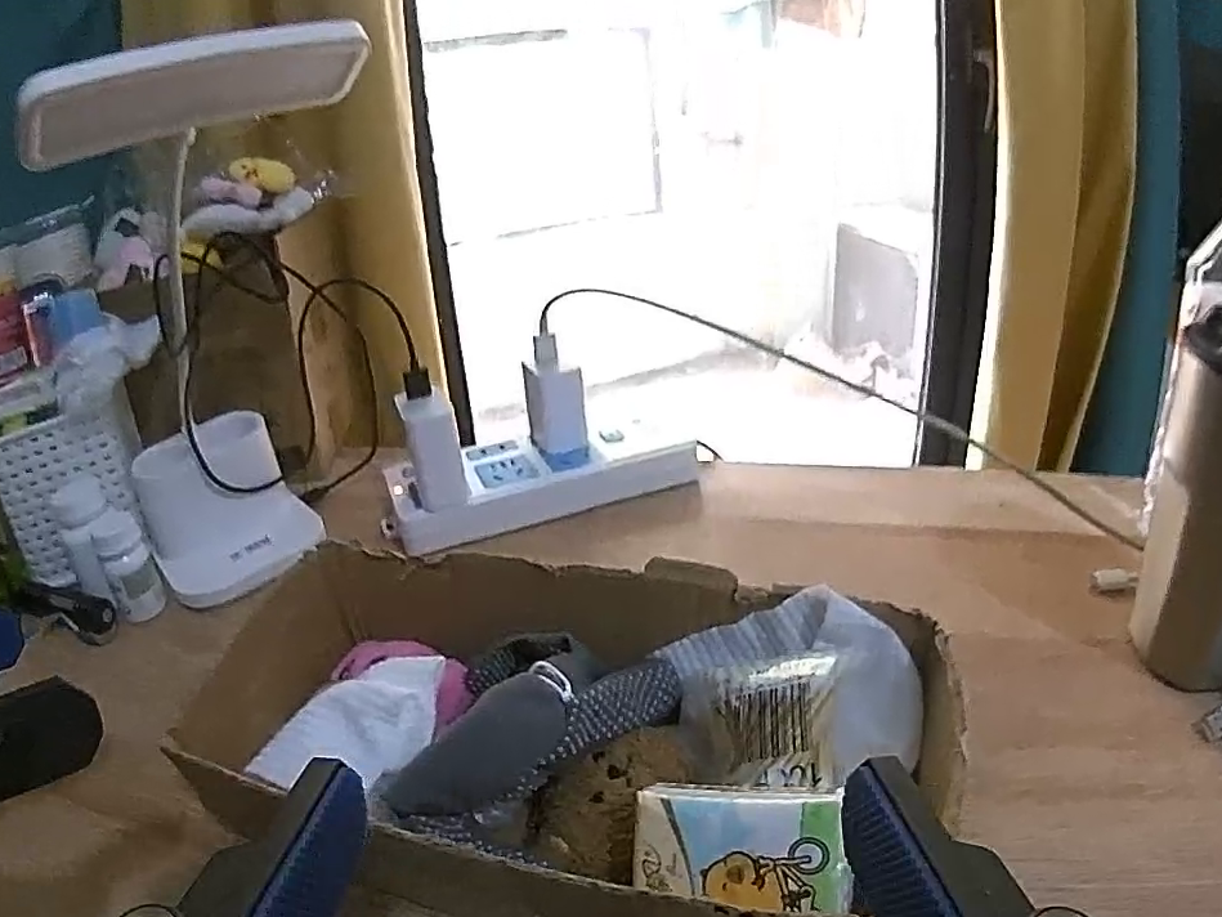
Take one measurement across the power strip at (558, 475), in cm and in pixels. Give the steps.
Real span ≈ 18.9 cm
Edges: (392, 513), (696, 444)
Apparent span = √((696 − 392)² + (513 − 444)²) = 312 px
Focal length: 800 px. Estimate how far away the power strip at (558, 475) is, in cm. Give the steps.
Distance from the camera = focal length × real span ÷ apparent span = 800 × 18.9 ÷ 312 = 48.5 cm
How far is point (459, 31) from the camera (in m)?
1.686
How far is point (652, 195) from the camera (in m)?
1.897
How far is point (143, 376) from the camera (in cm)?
47.7
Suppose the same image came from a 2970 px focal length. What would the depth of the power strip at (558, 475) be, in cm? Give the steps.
Distance from the camera = focal length × real span ÷ apparent span = 2970 × 18.9 ÷ 312 = 179.9 cm
